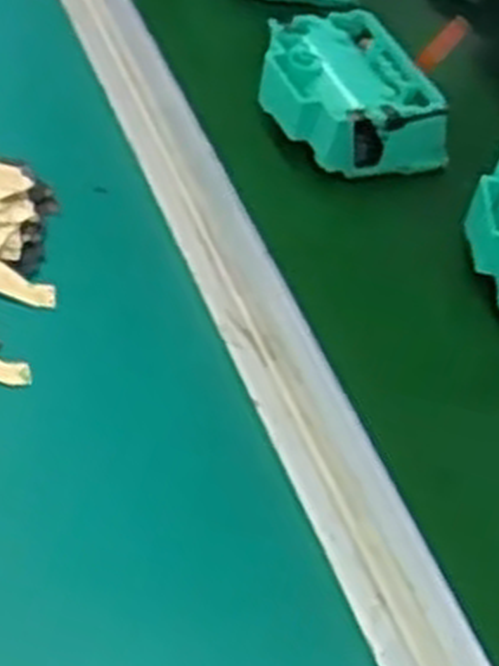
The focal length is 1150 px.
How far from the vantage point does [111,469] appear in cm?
39.2

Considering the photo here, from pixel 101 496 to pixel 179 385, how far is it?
0.05 m

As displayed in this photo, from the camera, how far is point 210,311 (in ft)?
1.47

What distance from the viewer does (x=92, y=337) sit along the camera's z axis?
1.410 ft

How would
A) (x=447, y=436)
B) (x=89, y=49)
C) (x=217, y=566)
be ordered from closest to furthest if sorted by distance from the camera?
(x=217, y=566), (x=447, y=436), (x=89, y=49)

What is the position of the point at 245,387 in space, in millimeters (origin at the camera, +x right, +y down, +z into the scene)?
(-2, 20, 425)

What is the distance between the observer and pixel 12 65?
0.53 m

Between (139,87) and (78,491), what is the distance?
0.23m

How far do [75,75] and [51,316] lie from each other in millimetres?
155

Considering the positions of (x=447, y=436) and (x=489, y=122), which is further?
(x=489, y=122)

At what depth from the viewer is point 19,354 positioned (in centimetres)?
41.6

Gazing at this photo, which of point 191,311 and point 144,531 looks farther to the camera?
point 191,311

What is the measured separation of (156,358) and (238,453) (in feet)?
0.17

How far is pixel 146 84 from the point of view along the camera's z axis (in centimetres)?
54.7

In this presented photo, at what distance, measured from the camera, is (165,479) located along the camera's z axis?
0.39 metres

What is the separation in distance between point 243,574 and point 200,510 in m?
0.03

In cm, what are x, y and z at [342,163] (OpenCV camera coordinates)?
(4.0, -7.4, 52.2)

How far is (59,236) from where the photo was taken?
463 mm

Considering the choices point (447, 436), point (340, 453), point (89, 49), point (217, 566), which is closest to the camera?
point (217, 566)

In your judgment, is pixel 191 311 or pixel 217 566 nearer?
pixel 217 566

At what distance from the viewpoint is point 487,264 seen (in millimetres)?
482

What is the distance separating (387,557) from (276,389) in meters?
0.08

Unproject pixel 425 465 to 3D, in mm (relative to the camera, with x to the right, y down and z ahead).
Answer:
(68, 52, 455)
